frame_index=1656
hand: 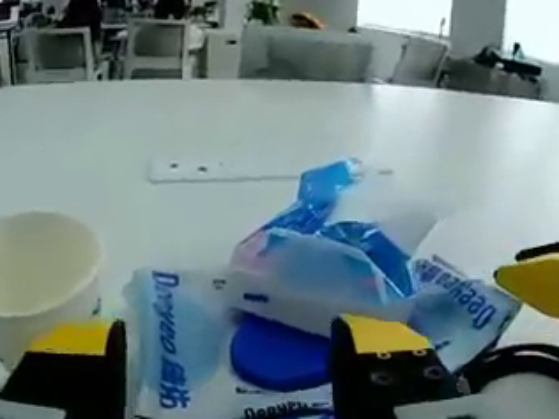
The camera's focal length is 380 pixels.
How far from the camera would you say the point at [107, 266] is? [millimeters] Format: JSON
{"estimate_mm": 259}
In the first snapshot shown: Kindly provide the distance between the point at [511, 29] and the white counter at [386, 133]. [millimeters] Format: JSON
{"estimate_mm": 2160}
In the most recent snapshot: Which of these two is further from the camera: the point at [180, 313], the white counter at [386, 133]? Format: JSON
{"estimate": "white counter at [386, 133]"}
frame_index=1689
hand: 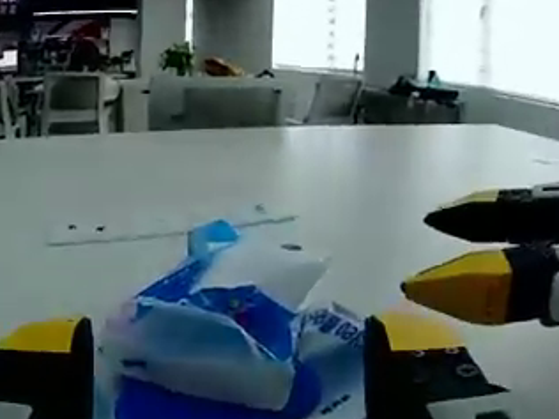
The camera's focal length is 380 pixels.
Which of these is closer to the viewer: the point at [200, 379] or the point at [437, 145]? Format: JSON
{"estimate": "point at [200, 379]"}
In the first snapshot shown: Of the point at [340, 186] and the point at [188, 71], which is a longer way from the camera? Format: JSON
{"estimate": "point at [188, 71]"}
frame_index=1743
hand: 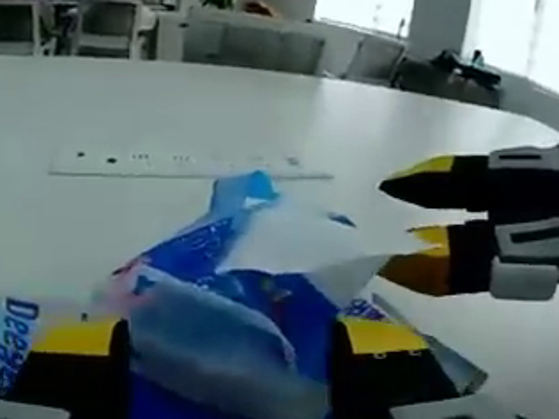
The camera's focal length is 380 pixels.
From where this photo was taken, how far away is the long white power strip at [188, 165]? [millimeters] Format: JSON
{"estimate_mm": 375}
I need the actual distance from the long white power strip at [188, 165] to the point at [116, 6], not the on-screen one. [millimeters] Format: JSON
{"estimate_mm": 2155}
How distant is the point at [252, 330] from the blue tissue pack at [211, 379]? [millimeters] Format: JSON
{"estimate_mm": 27}
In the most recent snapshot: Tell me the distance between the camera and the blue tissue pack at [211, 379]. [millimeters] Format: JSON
{"estimate_mm": 129}
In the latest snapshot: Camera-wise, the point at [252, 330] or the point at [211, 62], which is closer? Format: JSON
{"estimate": "point at [252, 330]"}
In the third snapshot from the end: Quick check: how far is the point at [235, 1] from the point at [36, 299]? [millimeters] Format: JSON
{"estimate_mm": 5071}
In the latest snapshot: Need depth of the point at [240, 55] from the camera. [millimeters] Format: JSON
{"estimate_mm": 1004}
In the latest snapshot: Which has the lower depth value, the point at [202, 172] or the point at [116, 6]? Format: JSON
{"estimate": "point at [202, 172]"}
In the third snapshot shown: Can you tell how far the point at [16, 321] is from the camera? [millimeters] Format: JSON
{"estimate_mm": 135}
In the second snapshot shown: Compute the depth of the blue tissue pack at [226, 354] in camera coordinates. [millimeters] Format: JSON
{"estimate_mm": 172}
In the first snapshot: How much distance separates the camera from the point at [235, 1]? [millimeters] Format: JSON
{"estimate_mm": 4358}
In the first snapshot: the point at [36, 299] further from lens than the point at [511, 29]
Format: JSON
{"estimate": false}
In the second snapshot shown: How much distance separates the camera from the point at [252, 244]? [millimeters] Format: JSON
{"estimate_mm": 232}
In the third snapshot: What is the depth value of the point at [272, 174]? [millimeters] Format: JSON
{"estimate_mm": 398}
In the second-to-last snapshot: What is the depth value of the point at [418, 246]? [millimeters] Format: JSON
{"estimate_mm": 421}
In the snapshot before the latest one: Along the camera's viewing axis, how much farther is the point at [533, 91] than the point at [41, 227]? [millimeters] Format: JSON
{"estimate_mm": 1315}
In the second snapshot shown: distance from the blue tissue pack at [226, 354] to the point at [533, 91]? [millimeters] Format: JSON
{"estimate_mm": 2227}
